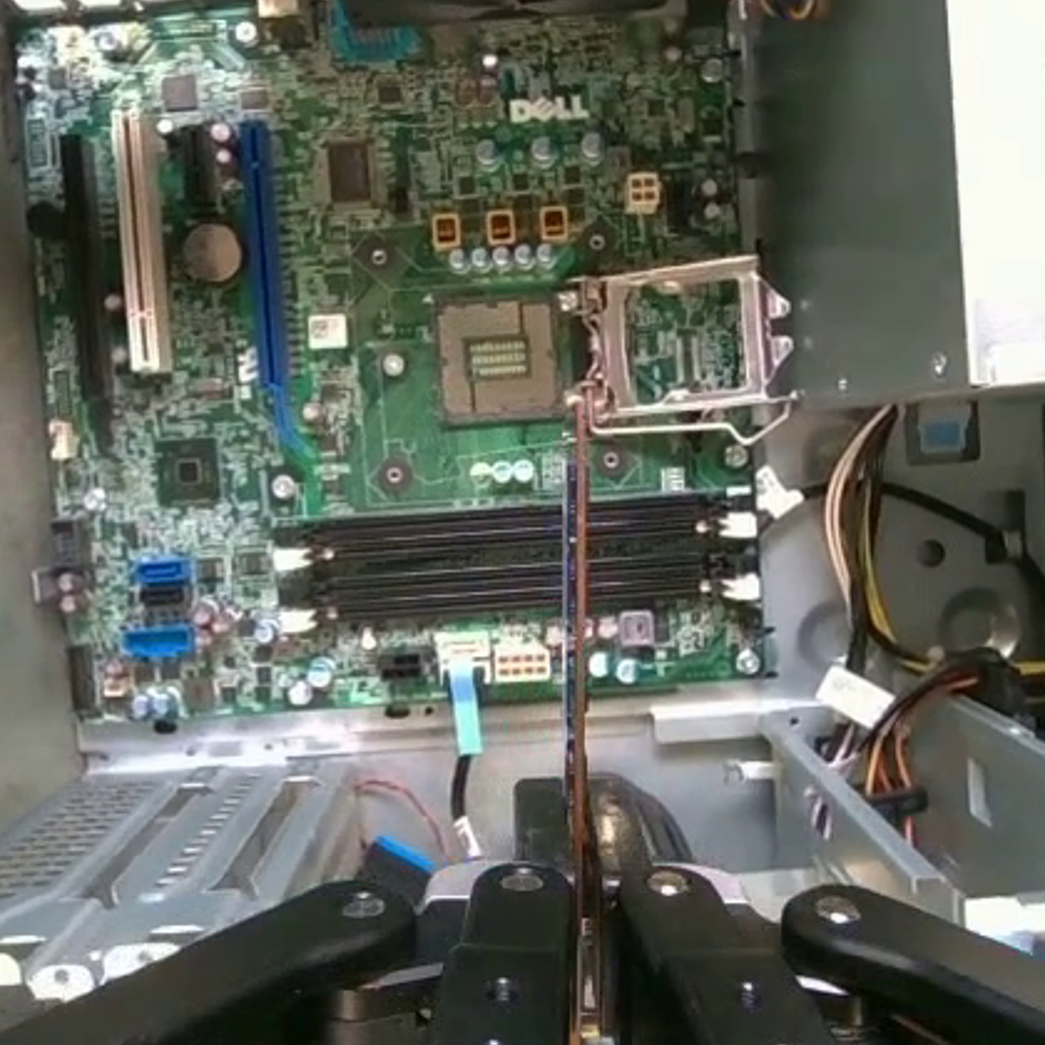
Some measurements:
### Let's figure out how wide the square processor socket at x=498, y=359 is. Report lengths in mm. No need to be exact. Just the number.
39

### How far do you reckon the green motherboard at x=384, y=200 is from the square processor socket at x=498, y=359? Report lengths in mm. No need to be exact. Just the number.
67

